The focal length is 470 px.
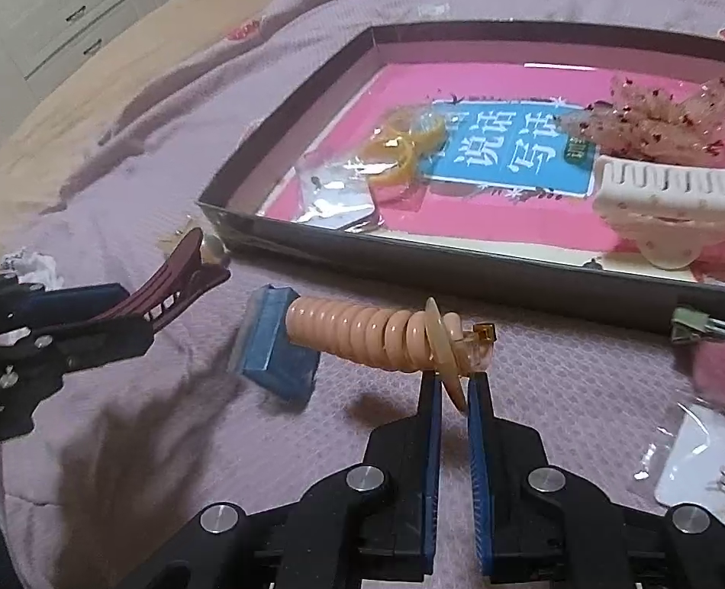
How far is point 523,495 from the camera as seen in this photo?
0.230 ft

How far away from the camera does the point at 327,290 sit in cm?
23.4

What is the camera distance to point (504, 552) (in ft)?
0.199

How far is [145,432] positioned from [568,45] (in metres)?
0.370

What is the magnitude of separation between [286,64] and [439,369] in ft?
1.304

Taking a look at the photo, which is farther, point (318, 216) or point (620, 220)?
point (318, 216)

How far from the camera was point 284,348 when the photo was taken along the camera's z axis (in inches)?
7.68

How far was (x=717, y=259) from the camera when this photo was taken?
0.168m

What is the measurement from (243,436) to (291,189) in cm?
16.2

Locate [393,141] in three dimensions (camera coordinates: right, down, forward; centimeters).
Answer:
(1.6, -8.8, 26.1)

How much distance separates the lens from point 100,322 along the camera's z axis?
6.49 inches

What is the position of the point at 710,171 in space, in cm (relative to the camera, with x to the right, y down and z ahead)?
(14.6, -5.3, 15.5)

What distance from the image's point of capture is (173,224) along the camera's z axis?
1.044 ft

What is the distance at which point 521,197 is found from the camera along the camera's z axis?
22.9 centimetres

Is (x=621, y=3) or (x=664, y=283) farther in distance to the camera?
(x=621, y=3)

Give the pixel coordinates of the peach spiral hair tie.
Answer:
[374,339]

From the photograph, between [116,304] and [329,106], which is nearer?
[116,304]

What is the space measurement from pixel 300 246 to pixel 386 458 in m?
0.159
